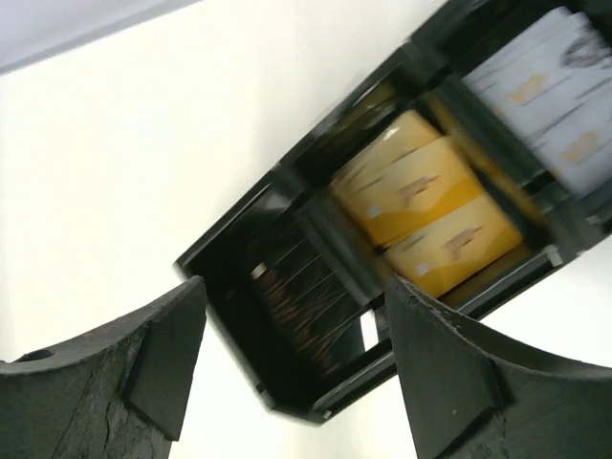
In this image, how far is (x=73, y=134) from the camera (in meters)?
0.46

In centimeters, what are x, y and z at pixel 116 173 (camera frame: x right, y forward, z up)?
(-22.3, 43.8, 7.0)

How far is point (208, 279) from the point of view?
0.32 meters

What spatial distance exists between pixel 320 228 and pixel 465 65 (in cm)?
17.9

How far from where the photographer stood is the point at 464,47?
262 millimetres

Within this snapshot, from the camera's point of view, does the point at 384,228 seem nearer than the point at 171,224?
Yes

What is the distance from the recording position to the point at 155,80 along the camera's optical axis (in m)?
0.42

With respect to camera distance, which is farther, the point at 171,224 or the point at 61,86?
the point at 61,86

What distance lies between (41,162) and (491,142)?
52.7 centimetres

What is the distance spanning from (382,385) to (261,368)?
111 mm

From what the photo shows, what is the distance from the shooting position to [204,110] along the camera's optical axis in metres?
0.40

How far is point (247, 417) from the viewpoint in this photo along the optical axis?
0.37 m

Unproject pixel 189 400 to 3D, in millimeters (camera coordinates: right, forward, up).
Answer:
(-124, 398, -179)

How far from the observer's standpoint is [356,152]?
322 millimetres

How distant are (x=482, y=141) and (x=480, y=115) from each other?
0.053 feet

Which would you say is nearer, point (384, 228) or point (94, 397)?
point (94, 397)

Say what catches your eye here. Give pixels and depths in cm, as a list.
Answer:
- tray (230, 288): 33.2 cm

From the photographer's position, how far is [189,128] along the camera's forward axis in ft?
1.32
